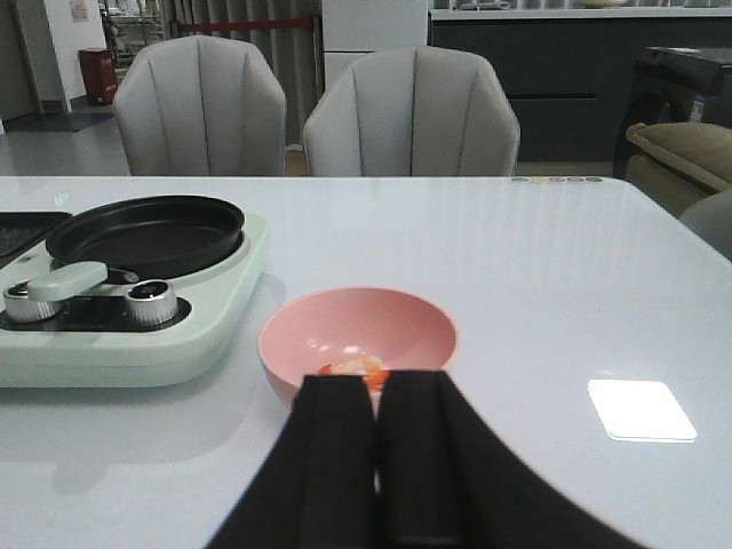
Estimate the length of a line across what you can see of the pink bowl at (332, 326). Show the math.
True size: about 13.1 cm
Edges: (261, 358), (446, 315)
Size in pixels = sqrt((446 - 261)^2 + (358 - 315)^2) = 190 px
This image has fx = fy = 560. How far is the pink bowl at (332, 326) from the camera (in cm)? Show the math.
Distance = focal length * true size / size in pixels = 560 * 13.1 / 190 = 38.6 cm
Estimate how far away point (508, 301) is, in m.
0.53
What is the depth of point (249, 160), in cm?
177.4
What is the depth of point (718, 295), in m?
0.54
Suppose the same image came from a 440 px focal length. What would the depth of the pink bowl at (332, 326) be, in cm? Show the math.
Distance = focal length * true size / size in pixels = 440 * 13.1 / 190 = 30.3 cm
